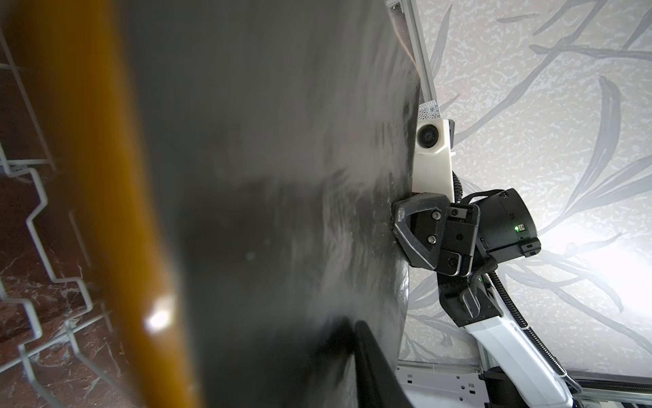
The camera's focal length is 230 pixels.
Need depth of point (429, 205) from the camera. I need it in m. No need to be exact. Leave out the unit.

0.20

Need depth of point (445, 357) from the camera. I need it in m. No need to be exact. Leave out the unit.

0.75

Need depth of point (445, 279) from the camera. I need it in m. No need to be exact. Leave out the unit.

0.30

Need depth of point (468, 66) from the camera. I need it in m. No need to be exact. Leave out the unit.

0.56

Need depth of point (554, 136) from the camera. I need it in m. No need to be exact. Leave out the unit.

0.53

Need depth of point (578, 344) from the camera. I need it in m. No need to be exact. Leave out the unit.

0.60

